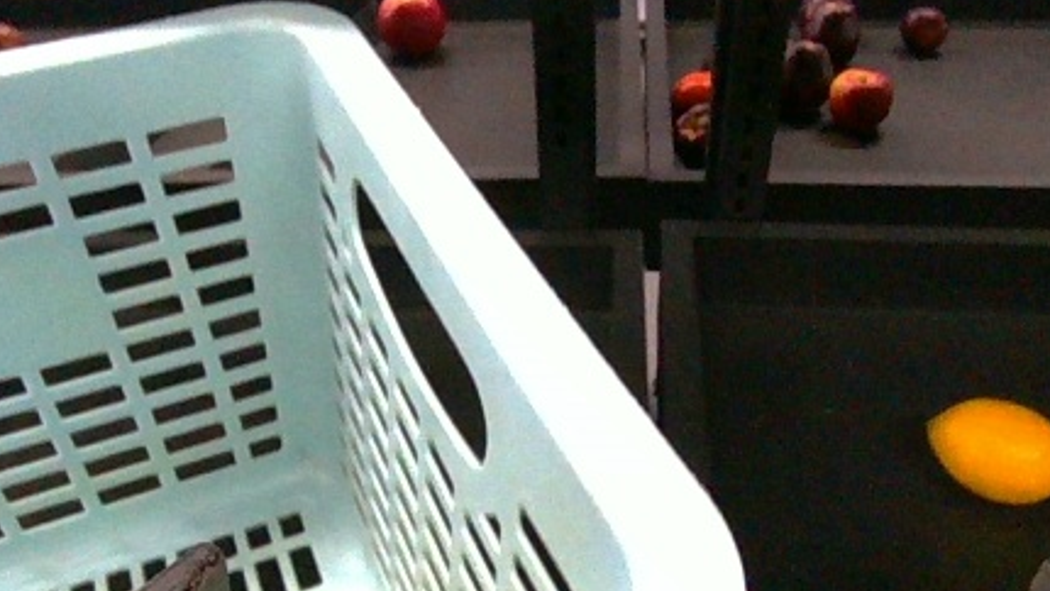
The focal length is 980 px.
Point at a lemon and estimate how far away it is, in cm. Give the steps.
Position in the image: (1004, 453)
Opposite edges: (999, 399), (999, 501)
Apparent size = 501 - 399 = 102 px
Actual size ~ 7.4 cm
Distance from the camera = focal length * actual size / apparent size = 980 * 7.4 / 102 = 71.1 cm
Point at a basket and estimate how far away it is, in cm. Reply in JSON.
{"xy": [89, 338], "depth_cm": 33.1}
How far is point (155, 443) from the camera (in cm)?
36.3
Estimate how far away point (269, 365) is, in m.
0.36
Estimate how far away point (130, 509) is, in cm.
37.5
